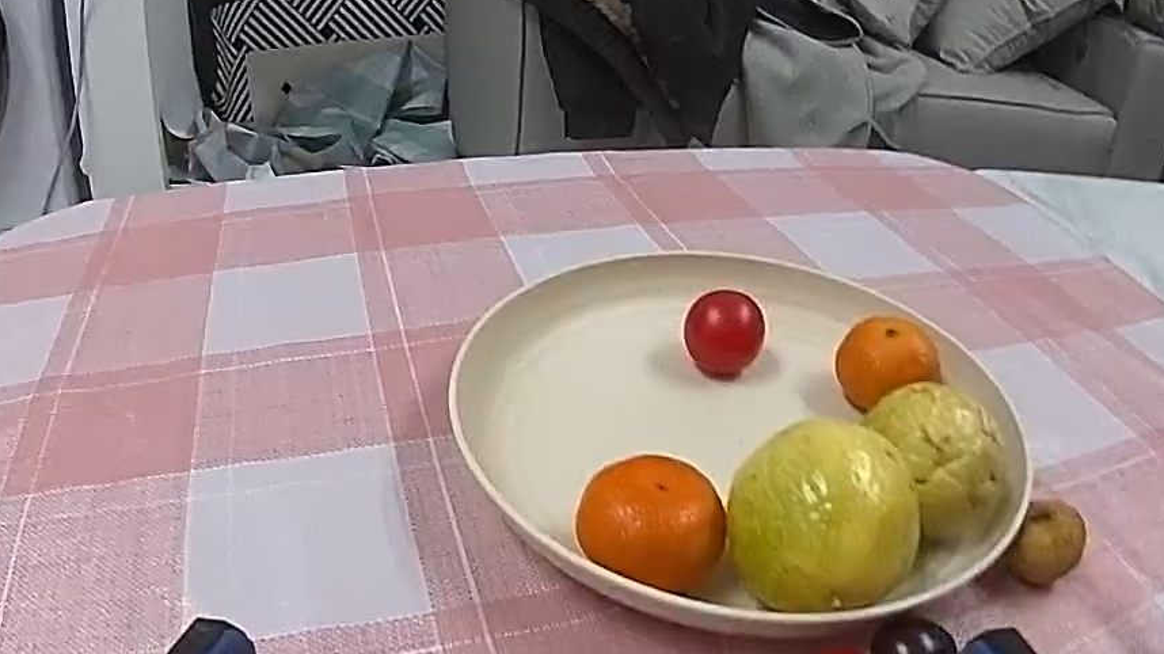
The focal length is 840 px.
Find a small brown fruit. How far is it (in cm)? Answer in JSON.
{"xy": [1050, 537], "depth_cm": 23.0}
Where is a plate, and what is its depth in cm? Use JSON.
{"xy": [575, 377], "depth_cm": 31.0}
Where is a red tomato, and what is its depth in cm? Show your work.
Position in the image: (727, 329)
Opposite edges: (724, 291), (724, 377)
Span in the image = 377 - 291 = 86 px
Actual span ~ 3.3 cm
Depth = focal length * actual span / span in the image = 840 * 3.3 / 86 = 32.2 cm
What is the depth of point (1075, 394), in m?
0.338
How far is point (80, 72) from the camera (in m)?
0.993
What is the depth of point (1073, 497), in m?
0.280
